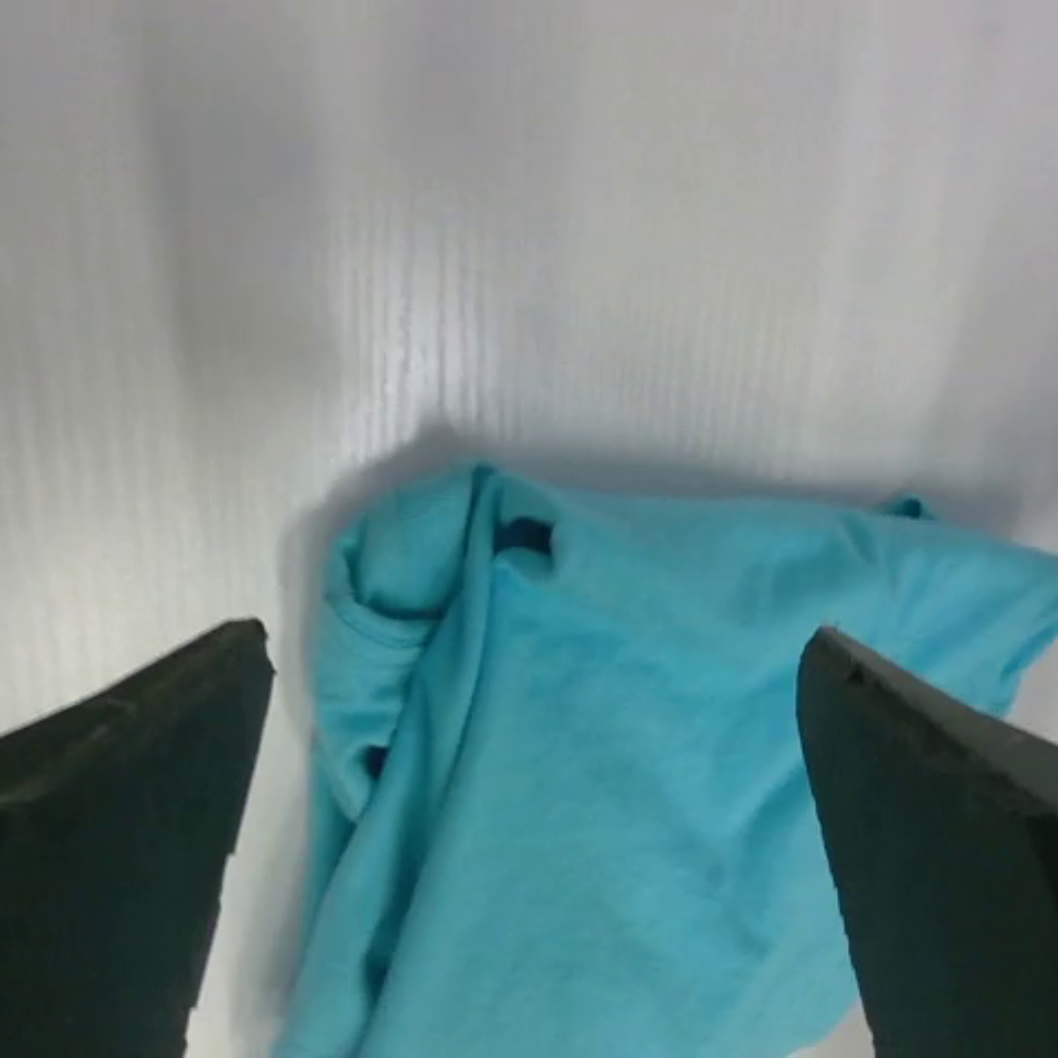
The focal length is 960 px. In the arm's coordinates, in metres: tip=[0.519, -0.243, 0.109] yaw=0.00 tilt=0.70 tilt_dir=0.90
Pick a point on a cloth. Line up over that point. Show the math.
Cloth: at (574, 898)
Where the gripper would land: (374, 522)
Offset right in the picture: about 0.047 m
Offset up in the picture: about -0.111 m
Picture right, in the arm's axes = (cos(yaw), sin(yaw)) = (cos(0.00), sin(0.00)) = (1.000, 0.000)
Picture up, in the arm's axes = (-sin(yaw), cos(yaw)) = (0.000, 1.000)
Move = offset right * picture right + offset up * picture up = 0.047 * (1.000, 0.000) + (-0.111) * (0.000, 1.000) = (0.047, -0.111) m
New position = tip + move = (0.519, -0.243) + (0.047, -0.111) = (0.566, -0.354) m
Distance to move = sqrt(0.047^2 + (-0.111)^2) = 0.121 m
Already lined up (within 0.02 m)? 0.121 >= 0.02, so no
